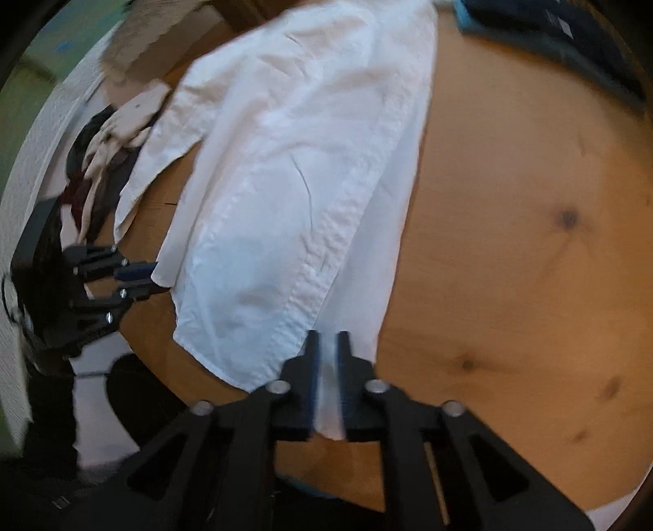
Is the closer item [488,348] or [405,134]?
[488,348]

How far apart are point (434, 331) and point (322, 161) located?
12.1 cm

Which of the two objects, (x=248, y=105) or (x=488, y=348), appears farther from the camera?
(x=248, y=105)

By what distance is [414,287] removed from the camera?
126 millimetres

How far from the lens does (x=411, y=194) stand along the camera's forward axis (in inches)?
5.28

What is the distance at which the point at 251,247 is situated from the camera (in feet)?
0.495

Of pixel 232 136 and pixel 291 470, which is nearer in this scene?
pixel 291 470

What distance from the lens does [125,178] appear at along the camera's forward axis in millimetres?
315

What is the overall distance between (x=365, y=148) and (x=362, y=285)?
0.086 metres

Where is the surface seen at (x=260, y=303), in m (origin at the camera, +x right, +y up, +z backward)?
(-0.040, -0.019, -0.148)

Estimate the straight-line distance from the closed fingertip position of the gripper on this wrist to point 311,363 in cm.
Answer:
3.5

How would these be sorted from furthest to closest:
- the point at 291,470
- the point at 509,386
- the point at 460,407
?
the point at 291,470 > the point at 509,386 > the point at 460,407

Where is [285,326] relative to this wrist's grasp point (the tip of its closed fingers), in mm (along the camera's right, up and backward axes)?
(-25, 4, -13)

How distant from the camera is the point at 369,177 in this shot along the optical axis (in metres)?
0.141

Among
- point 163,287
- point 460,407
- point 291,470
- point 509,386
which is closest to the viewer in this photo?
point 460,407

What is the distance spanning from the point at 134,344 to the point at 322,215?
0.267 metres

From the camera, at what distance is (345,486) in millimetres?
116

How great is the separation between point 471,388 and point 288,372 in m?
0.094

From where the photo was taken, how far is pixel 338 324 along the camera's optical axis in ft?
0.434

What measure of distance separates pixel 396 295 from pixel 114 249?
22.4 centimetres

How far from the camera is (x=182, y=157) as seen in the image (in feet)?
0.784

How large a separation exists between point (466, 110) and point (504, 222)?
0.279 feet

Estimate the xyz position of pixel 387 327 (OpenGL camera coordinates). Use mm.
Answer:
(32, -30, -128)

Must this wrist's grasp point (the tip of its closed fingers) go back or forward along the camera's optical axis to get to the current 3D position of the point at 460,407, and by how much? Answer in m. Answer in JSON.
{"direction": "back", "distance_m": 0.067}

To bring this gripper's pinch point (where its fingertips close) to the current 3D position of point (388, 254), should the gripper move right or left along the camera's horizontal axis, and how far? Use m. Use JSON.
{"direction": "right", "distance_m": 0.032}

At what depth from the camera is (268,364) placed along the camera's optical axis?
0.467 feet

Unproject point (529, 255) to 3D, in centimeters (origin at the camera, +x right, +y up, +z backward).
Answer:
(11.0, 0.8, -10.3)
